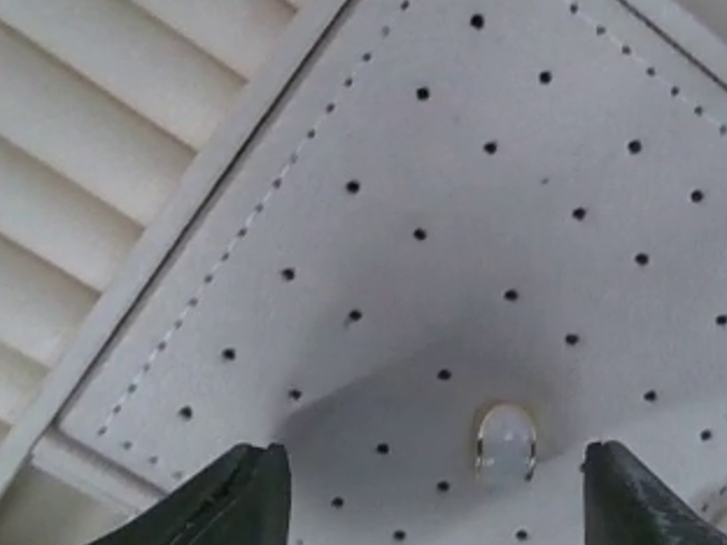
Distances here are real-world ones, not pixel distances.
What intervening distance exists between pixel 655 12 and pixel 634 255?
0.035m

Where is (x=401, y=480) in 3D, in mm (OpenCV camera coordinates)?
(7, 33, 160)

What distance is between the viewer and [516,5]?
13.2 cm

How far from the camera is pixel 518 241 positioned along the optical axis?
144 millimetres

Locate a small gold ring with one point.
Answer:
[504,434]

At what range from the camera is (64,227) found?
0.502 feet

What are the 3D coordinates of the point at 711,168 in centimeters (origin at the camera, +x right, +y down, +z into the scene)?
(5.0, -1.5, 13.8)

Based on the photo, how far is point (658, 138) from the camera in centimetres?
13.7

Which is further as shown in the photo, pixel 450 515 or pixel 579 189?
pixel 450 515

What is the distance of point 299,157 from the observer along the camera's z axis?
0.463ft

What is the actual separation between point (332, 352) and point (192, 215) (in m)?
0.029

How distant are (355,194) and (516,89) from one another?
0.027 meters

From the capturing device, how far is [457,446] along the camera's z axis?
157 millimetres

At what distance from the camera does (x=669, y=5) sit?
0.128 m

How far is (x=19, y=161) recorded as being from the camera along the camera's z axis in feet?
0.494

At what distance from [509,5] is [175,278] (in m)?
0.061
